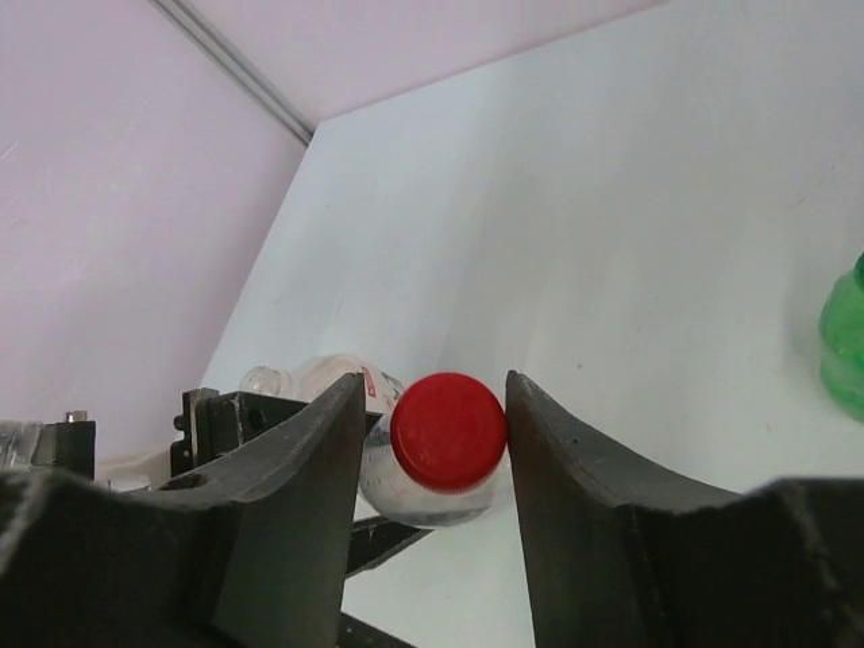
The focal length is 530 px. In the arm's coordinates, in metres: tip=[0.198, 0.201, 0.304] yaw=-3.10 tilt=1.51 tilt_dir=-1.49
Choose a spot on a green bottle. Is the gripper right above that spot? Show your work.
Green bottle: pixel (841, 323)
Spot straight below the gripper: (690, 560)
Error right in the image ≈ 0.119 m
Error up in the image ≈ 0.076 m
Image right, in the arm's axes = (cos(yaw), sin(yaw)) = (cos(-3.10), sin(-3.10)) = (-0.999, -0.042)
Image up, in the arm's axes = (-sin(yaw), cos(yaw)) = (0.042, -0.999)
Move = error right × image right + error up × image up = 0.119 × (-0.999, -0.042) + 0.076 × (0.042, -0.999) = (-0.116, -0.081) m
Goal = tip + move = (0.198, 0.201) + (-0.116, -0.081) = (0.082, 0.120) m
Length of the move = √((-0.116)² + (-0.081)²) = 0.141 m
Lined up (within 0.02 m)? 0.141 ≥ 0.02, so no
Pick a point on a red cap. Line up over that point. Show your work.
Red cap: pixel (448, 425)
Spot straight below the gripper: (690, 560)
Error right in the image ≈ 0.007 m, after correcting for the viewing angle (in raw pixels, the point is left of the landing spot)
Error up in the image ≈ -0.016 m, after correcting for the viewing angle (in raw pixels, the point is above the landing spot)
Image right, in the arm's axes = (cos(yaw), sin(yaw)) = (cos(-3.10), sin(-3.10)) = (-0.999, -0.042)
Image up, in the arm's axes = (-sin(yaw), cos(yaw)) = (0.042, -0.999)
Move = error right × image right + error up × image up = 0.007 × (-0.999, -0.042) + (-0.016) × (0.042, -0.999) = (-0.008, 0.016) m
Goal = tip + move = (0.198, 0.201) + (-0.008, 0.016) = (0.190, 0.217) m
Length of the move = √((-0.008)² + 0.016²) = 0.018 m
Lined up to begin with (within 0.02 m)? 0.018 < 0.02, so yes
